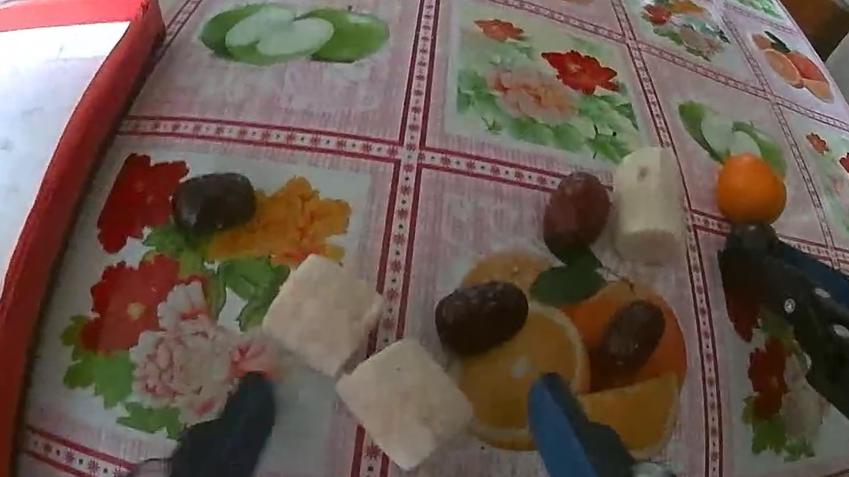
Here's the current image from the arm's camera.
Question: gripper aperture needed for the banana chunk?
Answer: 24 mm

